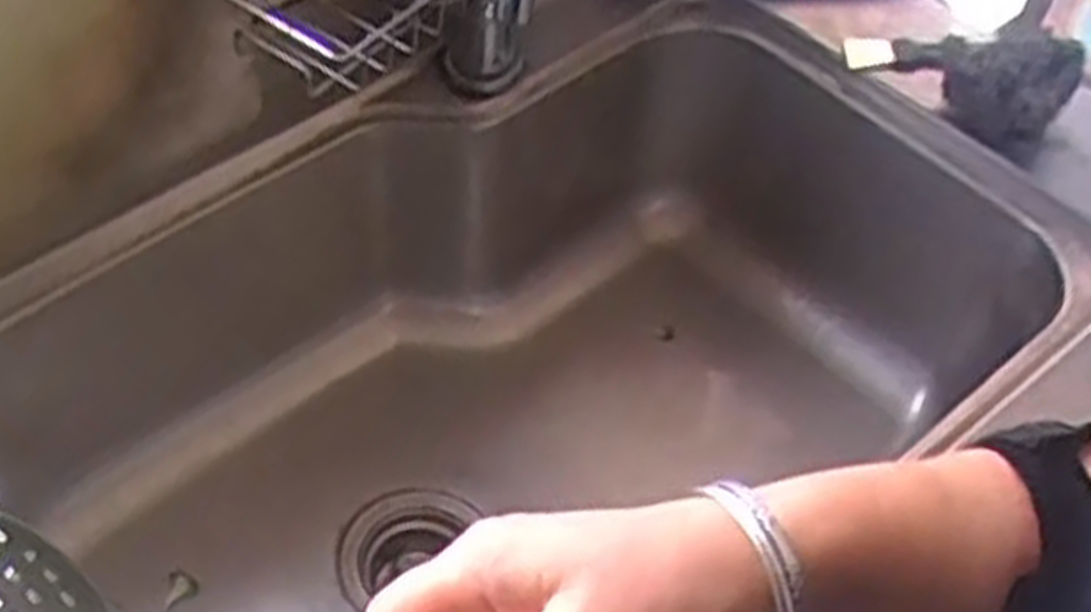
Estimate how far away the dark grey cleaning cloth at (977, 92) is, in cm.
84.0
